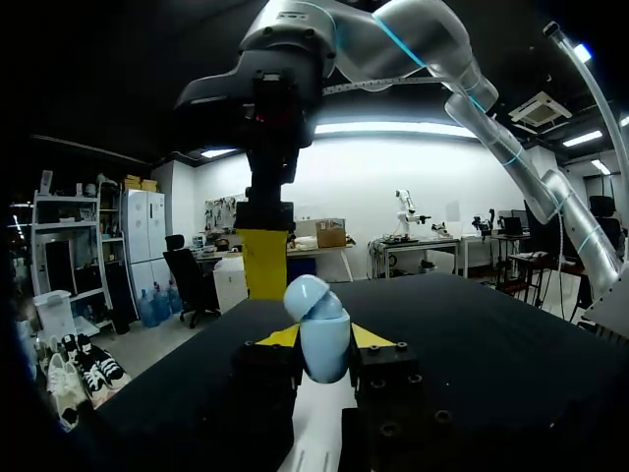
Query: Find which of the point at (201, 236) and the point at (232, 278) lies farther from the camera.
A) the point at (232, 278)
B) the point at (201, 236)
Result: B
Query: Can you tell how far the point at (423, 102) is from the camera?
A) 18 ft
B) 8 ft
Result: B
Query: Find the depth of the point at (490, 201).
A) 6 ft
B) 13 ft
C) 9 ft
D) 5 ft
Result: C
